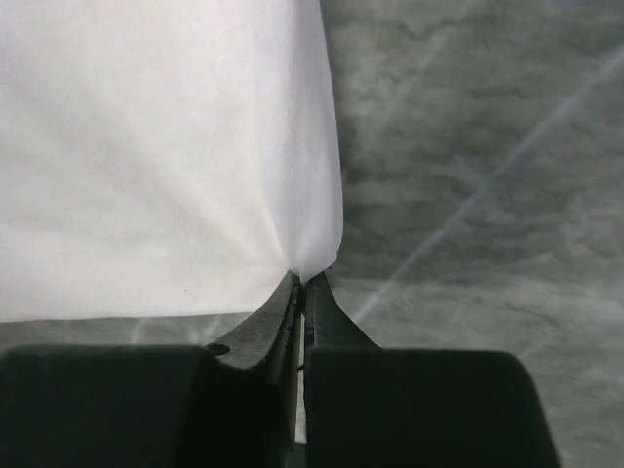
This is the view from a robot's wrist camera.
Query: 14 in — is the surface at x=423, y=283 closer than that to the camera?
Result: yes
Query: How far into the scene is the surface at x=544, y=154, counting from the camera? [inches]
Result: 4.5 in
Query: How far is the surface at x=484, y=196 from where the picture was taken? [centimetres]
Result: 12.5 cm
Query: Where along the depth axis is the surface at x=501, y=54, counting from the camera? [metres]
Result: 0.099 m
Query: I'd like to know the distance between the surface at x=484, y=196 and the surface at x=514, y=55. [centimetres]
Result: 4.4 cm
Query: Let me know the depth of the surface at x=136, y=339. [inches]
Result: 8.0 in
